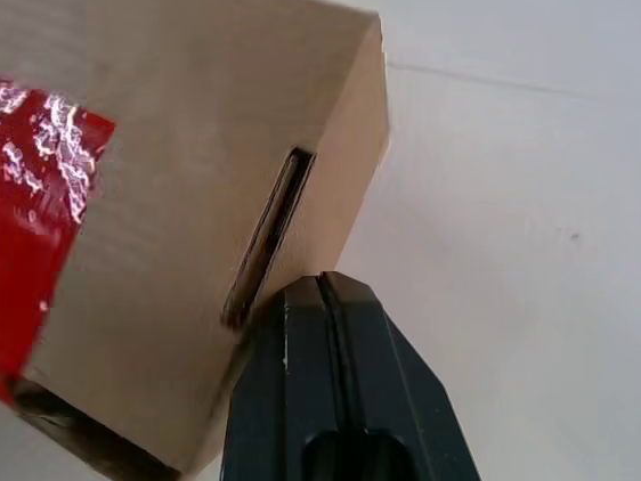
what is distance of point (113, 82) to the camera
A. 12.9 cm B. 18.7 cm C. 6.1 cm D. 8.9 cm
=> D.
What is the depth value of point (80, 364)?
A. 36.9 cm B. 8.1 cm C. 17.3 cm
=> B.
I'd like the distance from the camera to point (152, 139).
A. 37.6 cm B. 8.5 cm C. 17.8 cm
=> B.
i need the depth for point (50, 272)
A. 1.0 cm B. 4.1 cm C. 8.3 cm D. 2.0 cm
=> C.
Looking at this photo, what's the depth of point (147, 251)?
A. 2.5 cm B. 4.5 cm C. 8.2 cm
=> C.
